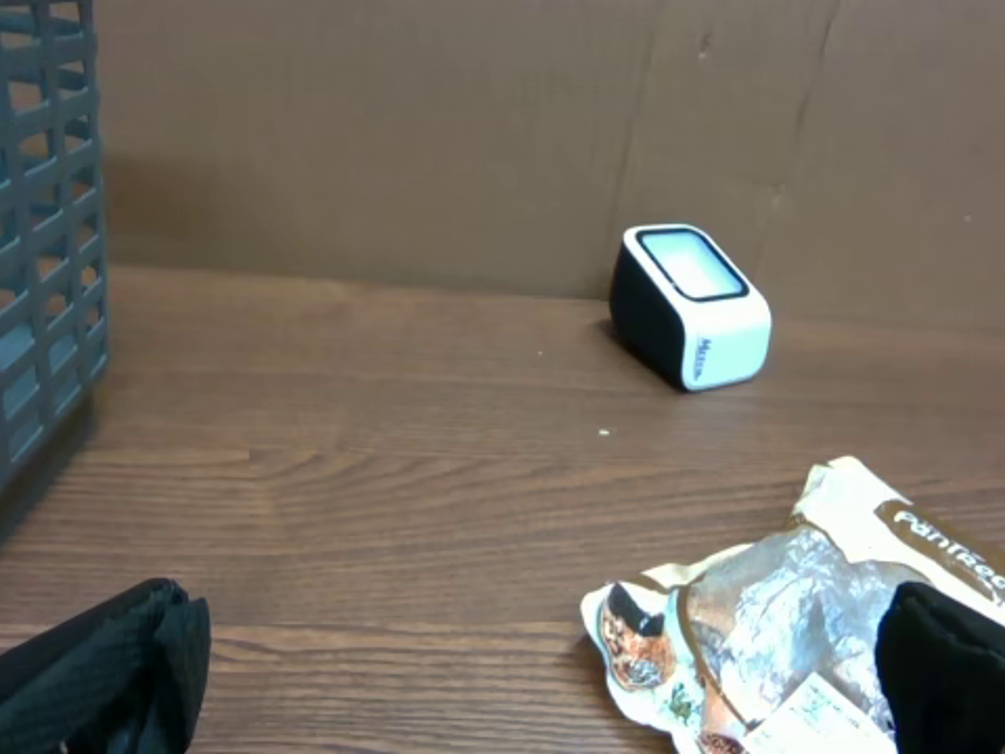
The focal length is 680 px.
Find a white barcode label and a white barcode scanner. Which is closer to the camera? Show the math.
White barcode label: at (817, 721), depth ≈ 24.9 cm
White barcode scanner: at (691, 317), depth ≈ 48.8 cm
Depths: 24.9 < 48.8
Closer to the camera: white barcode label
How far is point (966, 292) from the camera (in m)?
0.672
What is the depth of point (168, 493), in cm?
35.1
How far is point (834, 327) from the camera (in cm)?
66.1
